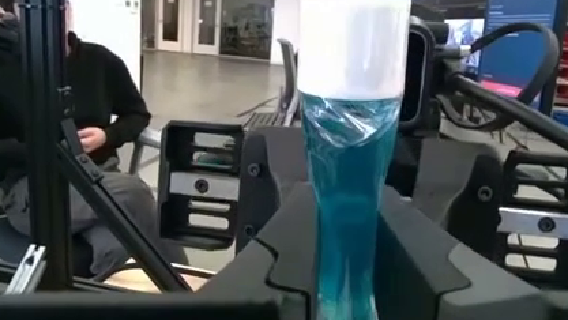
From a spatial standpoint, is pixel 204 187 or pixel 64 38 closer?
pixel 204 187

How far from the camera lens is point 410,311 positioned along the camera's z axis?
0.242ft

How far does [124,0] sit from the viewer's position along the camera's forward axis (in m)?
3.539

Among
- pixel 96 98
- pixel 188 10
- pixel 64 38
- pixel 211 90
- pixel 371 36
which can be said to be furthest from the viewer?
pixel 188 10

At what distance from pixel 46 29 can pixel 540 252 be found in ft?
1.571

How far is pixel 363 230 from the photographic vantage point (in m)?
0.091

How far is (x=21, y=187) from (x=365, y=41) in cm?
145.5

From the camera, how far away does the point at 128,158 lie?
1.592m

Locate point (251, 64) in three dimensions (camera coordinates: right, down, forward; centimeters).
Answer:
(-39.0, -116.0, 530.0)

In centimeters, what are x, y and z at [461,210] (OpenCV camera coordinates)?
(6.5, 1.8, 16.2)

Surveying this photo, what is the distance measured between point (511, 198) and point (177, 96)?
13.981ft

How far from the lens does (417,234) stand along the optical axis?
0.255ft

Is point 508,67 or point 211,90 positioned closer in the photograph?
point 508,67

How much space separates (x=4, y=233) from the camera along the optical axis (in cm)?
130.3

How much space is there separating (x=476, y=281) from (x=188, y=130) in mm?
163

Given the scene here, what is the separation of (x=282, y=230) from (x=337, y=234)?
0.016 meters

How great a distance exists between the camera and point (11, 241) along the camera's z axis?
1280mm

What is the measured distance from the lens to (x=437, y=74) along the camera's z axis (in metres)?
0.189

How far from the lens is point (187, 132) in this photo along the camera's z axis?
206 mm

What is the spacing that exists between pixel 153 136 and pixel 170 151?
4.725ft

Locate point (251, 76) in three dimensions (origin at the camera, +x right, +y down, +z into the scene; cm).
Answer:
(-36.8, -95.5, 501.4)

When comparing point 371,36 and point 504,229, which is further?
point 504,229

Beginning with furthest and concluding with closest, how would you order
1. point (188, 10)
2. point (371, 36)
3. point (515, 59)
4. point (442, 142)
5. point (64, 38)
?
point (188, 10)
point (515, 59)
point (64, 38)
point (442, 142)
point (371, 36)
